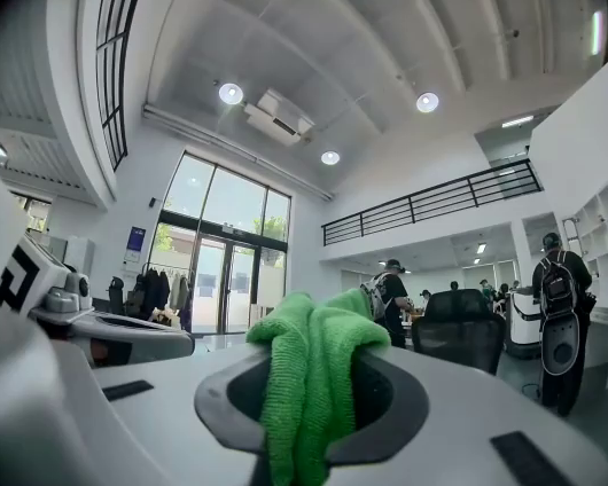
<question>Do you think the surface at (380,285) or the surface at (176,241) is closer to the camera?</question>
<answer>The surface at (380,285)</answer>
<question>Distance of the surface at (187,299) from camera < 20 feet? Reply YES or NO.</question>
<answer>YES</answer>
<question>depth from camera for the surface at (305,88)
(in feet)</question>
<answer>11.8 feet</answer>
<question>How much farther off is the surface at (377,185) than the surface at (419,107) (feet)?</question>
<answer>6.2 feet</answer>
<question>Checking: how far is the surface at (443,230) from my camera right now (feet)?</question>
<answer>10.1 feet</answer>
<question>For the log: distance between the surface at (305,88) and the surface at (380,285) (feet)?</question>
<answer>15.9 feet</answer>
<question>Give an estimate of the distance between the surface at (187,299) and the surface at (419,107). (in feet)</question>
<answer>21.0 feet</answer>
